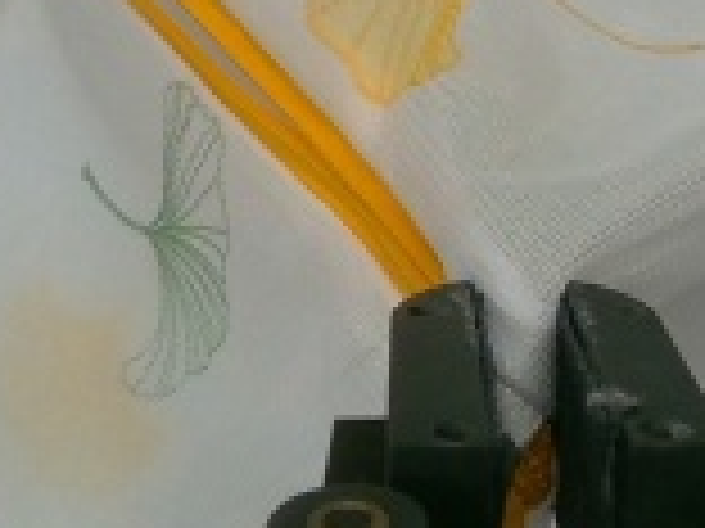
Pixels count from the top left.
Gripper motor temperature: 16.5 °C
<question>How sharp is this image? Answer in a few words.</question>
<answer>Soft and somewhat blurry.</answer>
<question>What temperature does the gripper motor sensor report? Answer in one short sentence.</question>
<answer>The gripper motor temperature is 16.5 °C.</answer>
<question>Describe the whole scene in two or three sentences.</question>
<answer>Two dark gripper fingers reach in from the bottom of the photo over pale fabric printed with leaf shapes in green and yellow. A bright orange-yellow strip runs diagonally from the top left down to the left finger. To the right of the strip, part of the pale material has a fine mesh texture.</answer>
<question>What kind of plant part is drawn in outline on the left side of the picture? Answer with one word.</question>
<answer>Leaf</answer>
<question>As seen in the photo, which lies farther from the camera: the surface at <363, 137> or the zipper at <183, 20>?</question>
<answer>The zipper at <183, 20></answer>
